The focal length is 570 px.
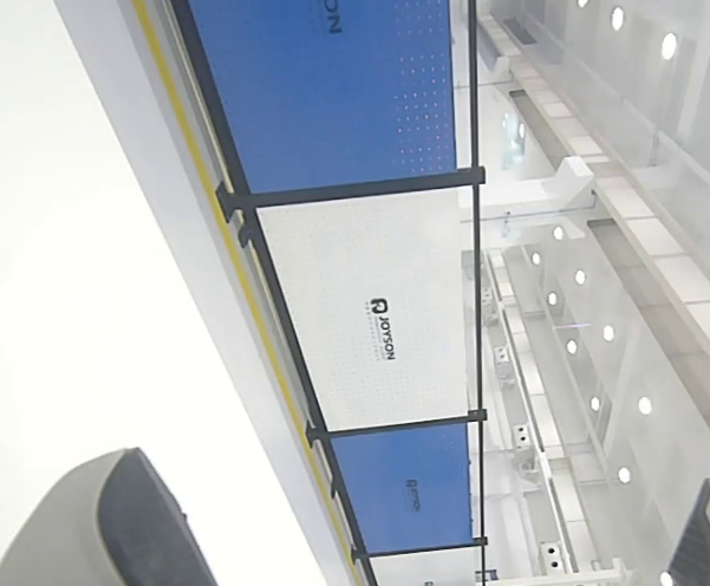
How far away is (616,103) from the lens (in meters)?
8.968

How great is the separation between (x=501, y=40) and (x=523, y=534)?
10058 millimetres

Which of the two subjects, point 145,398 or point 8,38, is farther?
point 145,398

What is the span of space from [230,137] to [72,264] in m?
2.172

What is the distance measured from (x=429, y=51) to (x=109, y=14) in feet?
3.335

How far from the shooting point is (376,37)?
2.210 m

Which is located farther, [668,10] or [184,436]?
[668,10]

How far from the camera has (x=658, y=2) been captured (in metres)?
8.291

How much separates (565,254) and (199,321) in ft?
28.555

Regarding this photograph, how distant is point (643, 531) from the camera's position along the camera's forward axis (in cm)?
572.7

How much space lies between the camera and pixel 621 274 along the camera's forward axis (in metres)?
7.183

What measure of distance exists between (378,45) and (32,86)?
2.012 meters

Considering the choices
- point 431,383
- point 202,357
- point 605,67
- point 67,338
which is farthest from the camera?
point 605,67

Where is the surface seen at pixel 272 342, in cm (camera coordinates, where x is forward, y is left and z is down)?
(258.8, 37.9, 24.1)

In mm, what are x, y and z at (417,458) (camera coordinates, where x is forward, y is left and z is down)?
(2903, -349, 930)

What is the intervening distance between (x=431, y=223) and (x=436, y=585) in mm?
2723

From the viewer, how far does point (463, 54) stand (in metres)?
2.277

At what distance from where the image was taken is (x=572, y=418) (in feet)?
25.005

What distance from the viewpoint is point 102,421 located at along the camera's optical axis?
348 millimetres

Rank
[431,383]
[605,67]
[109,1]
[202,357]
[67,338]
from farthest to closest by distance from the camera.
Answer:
[605,67] > [431,383] > [109,1] > [202,357] > [67,338]

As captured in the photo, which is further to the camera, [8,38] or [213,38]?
[213,38]

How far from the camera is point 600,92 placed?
31.081ft

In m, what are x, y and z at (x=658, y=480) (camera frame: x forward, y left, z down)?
(5.654, -3.654, 2.150)
